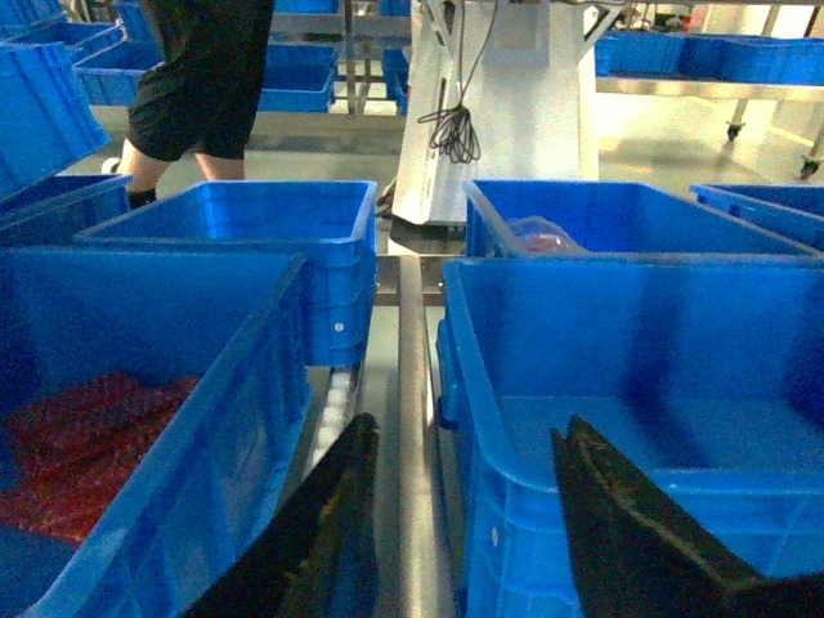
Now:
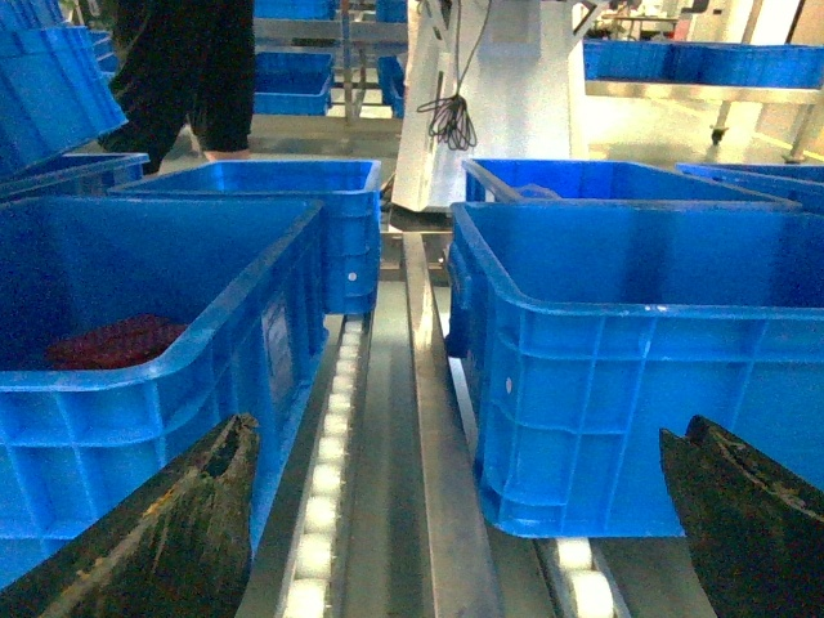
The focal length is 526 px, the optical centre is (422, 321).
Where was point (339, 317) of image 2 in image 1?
[325, 369]
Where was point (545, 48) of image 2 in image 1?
[554, 55]
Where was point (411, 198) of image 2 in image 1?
[412, 210]
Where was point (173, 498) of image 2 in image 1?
on the gripper
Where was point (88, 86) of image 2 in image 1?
[66, 108]
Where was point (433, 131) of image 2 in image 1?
[434, 143]
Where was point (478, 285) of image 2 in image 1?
[462, 398]
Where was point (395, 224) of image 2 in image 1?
[396, 237]
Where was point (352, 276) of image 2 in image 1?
[338, 326]
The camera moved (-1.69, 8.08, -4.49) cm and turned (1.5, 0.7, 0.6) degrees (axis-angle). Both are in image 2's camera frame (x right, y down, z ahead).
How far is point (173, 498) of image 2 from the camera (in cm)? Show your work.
Match in image 1: it moves with the camera, so can't triangulate
Estimated depth ≈ 7.4 cm
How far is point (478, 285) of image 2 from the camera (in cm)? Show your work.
Match in image 1: (462, 398)
Lens distortion: small
Without the rotation = (462, 398) rotated by (-1.5, -0.7, -0.6) degrees = (457, 412)
Shift in y = 412 - 285 = 127 px
Pixels from centre = 412 - 321 = 91 px
Depth = (focal length * move down - pixels from centre * move ahead) / shift = (526 * 8.08 - 91 * (-4.49)) / 127 = (4250.08 - (-408.59)) / 127 = 4658.67 / 127 = 36.7 cm
